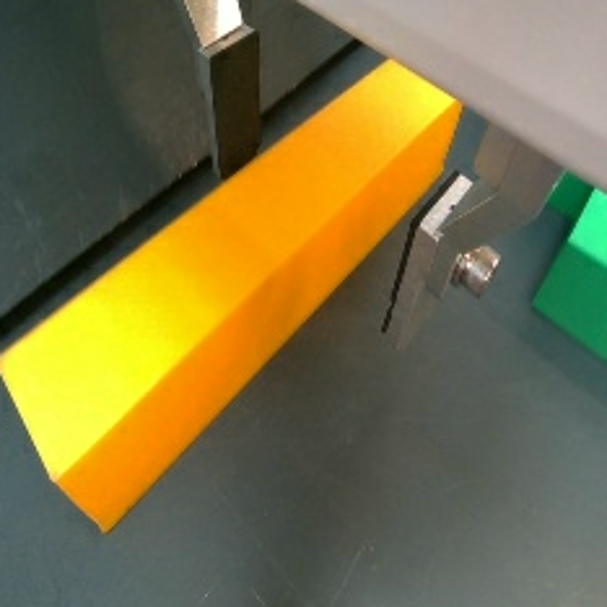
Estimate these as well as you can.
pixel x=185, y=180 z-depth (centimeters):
20.6
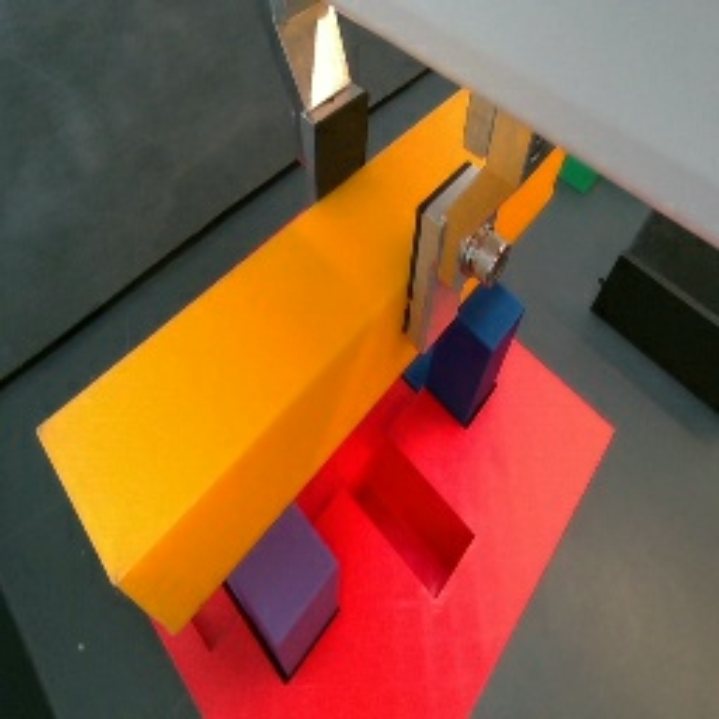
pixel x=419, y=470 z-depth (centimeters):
23.8
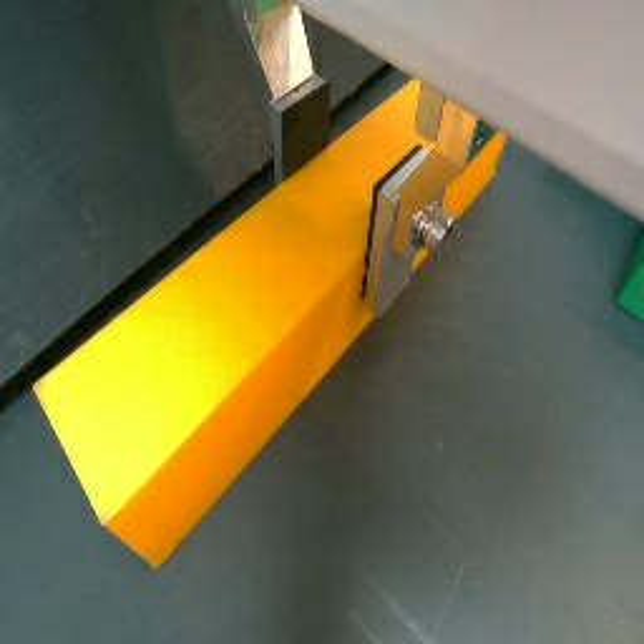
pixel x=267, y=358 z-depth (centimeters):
10.6
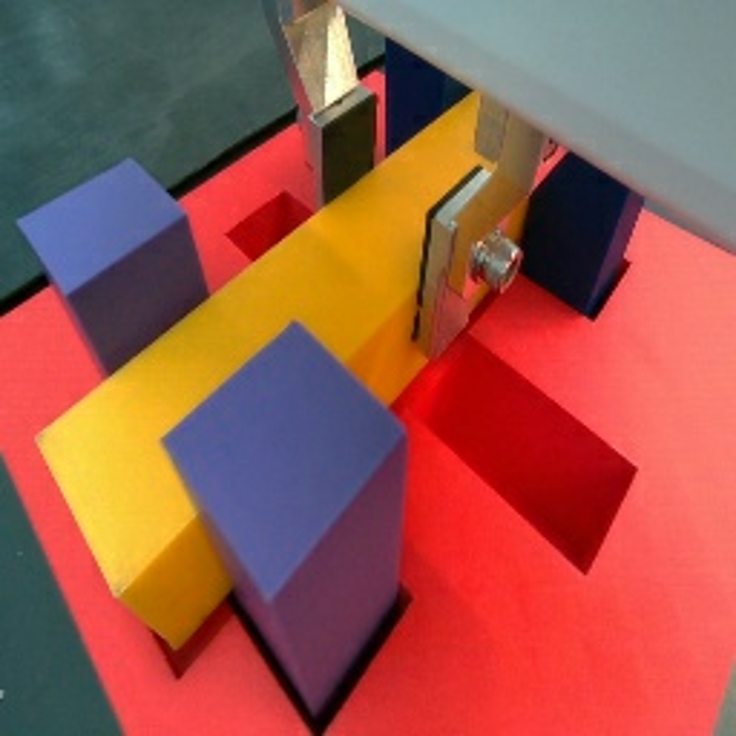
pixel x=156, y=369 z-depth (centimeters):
10.8
